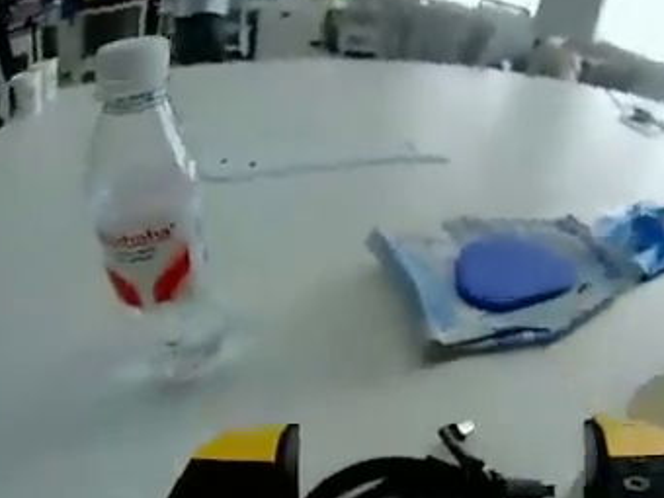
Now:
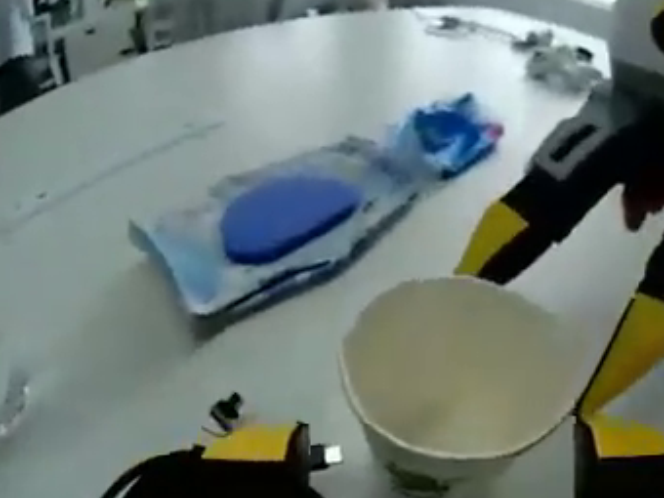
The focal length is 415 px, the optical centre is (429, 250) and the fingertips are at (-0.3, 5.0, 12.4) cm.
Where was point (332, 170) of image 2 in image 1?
[556, 246]
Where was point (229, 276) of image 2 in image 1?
[463, 314]
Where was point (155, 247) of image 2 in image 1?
[401, 264]
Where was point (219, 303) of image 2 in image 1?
[456, 337]
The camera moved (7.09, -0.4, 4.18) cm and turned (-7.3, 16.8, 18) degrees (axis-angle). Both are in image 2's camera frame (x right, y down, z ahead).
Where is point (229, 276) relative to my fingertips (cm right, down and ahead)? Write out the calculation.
Match in image 1: (463, 314)
Lens distortion: too large to triangulate
Estimated depth ≈ 23.1 cm
Right of the camera ≈ -12.1 cm
Down from the camera ≈ 1.6 cm
Offset = (right, down, depth) − fingertips = (-12.1, 1.6, 23.1) − (-0.3, 5.0, 12.4) = (-11.8, -3.4, 10.7) cm
Between the fingers? no
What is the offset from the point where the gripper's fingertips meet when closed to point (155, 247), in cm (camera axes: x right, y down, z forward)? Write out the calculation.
Match in image 1: (401, 264)
Lens distortion: too large to triangulate
Estimated depth ≈ 22.0 cm
Right of the camera ≈ -17.3 cm
Down from the camera ≈ -0.2 cm
Offset = (right, down, depth) − fingertips = (-17.3, -0.2, 22.0) − (-0.3, 5.0, 12.4) = (-17.0, -5.2, 9.6) cm
Between the fingers? no
